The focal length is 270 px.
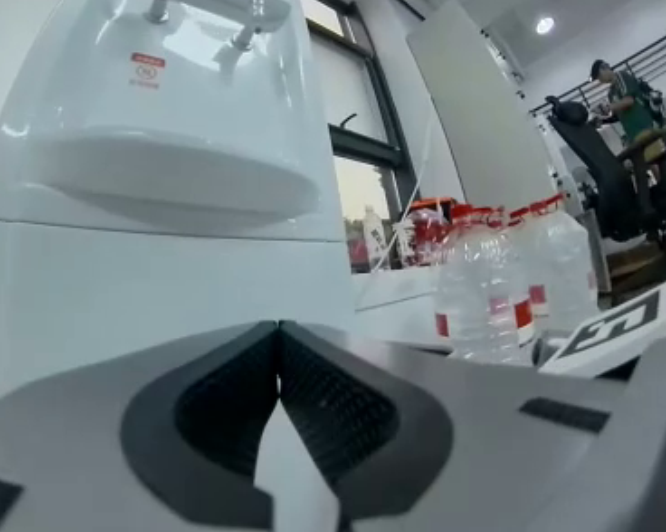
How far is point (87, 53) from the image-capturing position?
0.120m

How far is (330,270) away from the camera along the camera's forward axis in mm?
253

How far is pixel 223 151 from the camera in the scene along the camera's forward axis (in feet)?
0.489

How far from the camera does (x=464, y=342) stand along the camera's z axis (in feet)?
2.388

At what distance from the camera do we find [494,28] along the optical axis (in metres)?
2.119

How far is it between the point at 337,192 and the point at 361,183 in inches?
47.97

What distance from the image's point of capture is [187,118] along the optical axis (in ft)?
0.628

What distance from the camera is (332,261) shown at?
256mm

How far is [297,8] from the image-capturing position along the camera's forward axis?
279mm

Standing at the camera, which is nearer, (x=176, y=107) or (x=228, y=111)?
(x=176, y=107)

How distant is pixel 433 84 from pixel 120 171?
5.681 feet

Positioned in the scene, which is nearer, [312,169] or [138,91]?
[138,91]

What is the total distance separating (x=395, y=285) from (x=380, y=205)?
76.5cm

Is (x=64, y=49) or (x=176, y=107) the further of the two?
(x=176, y=107)

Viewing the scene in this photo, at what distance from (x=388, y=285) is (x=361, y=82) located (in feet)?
4.542

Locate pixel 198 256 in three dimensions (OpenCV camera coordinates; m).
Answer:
(-0.090, -0.004, 0.171)

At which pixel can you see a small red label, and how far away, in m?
(147,67), 0.165 m

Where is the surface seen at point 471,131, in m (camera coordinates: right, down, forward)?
(0.741, -0.643, 1.256)
